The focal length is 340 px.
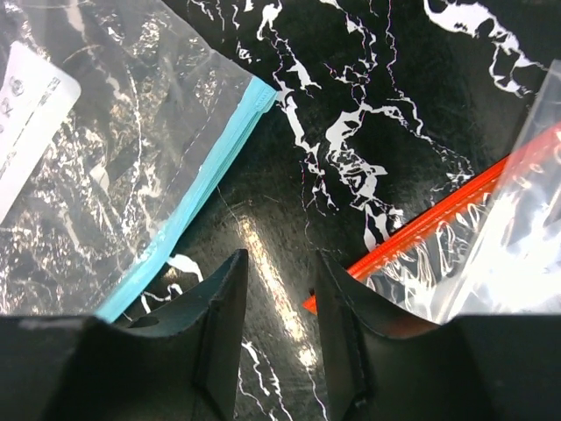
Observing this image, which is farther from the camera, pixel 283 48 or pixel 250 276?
pixel 250 276

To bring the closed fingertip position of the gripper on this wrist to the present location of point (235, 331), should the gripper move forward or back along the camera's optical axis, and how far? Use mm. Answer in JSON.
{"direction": "back", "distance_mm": 37}

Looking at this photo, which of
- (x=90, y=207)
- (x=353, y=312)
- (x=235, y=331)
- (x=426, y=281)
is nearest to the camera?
(x=353, y=312)

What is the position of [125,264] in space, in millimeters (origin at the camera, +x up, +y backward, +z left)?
(-37, -253, 117)

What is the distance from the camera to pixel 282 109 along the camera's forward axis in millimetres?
205

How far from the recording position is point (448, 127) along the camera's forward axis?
18.4 cm

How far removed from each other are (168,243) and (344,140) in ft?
0.446

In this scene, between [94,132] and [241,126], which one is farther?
[94,132]

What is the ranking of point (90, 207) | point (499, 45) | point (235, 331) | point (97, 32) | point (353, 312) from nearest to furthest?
point (353, 312)
point (235, 331)
point (499, 45)
point (97, 32)
point (90, 207)

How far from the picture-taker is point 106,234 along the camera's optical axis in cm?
25.2

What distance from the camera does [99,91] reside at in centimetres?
23.3

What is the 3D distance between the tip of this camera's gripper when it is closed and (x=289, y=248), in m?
0.070

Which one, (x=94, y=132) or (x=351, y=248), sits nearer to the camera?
(x=351, y=248)

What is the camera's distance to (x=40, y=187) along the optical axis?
260 mm

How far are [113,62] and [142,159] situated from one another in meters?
0.066

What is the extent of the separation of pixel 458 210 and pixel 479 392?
0.177 meters

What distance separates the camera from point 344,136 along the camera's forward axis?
0.199 m

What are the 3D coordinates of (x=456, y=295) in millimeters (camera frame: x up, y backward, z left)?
(-47, -198, -100)

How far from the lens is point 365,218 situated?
204mm

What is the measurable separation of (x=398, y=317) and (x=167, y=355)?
0.052 metres

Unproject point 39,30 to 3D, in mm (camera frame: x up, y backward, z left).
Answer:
(128, -236, 170)

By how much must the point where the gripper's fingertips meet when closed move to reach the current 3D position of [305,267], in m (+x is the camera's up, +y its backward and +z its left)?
(-0.015, -0.069, -0.015)

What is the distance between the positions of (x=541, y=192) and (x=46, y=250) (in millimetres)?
338

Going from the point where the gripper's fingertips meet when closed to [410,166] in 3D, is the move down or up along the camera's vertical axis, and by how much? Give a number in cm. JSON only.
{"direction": "up", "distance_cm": 4.6}

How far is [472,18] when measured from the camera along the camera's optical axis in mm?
173

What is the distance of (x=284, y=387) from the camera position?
0.238 meters

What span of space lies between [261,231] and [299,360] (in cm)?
9.1
